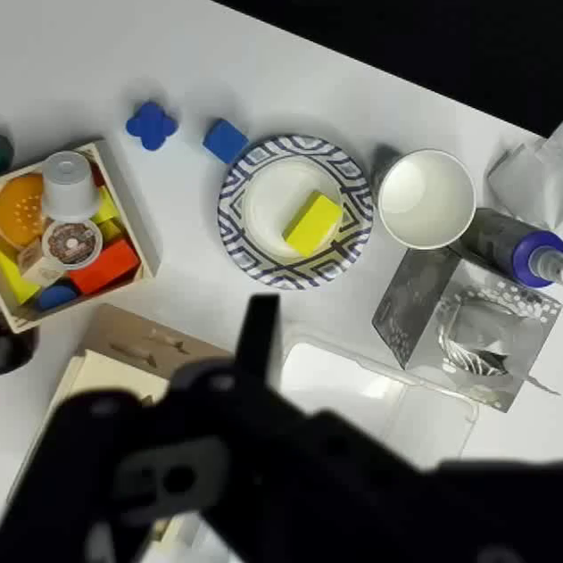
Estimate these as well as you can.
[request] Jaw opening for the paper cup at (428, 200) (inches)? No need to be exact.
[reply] 4 in
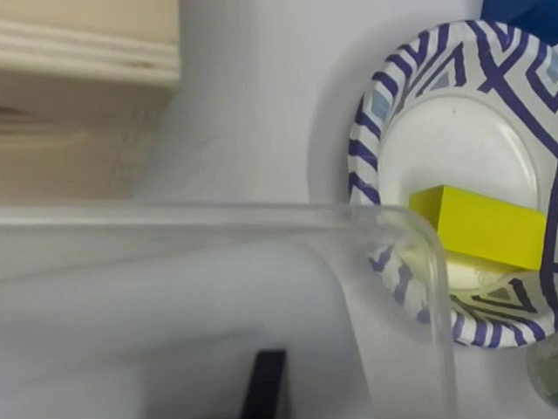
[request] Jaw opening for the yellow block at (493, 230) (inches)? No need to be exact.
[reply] 1 in
